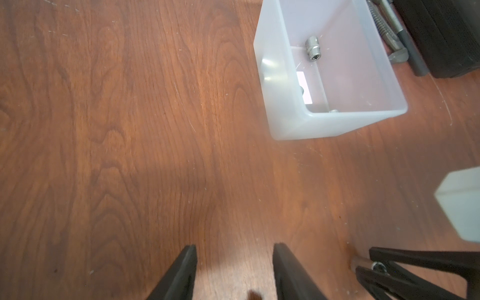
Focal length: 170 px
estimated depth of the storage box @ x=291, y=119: 14 cm
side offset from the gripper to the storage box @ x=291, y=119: Right 5 cm
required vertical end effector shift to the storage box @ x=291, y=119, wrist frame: Up 5 cm
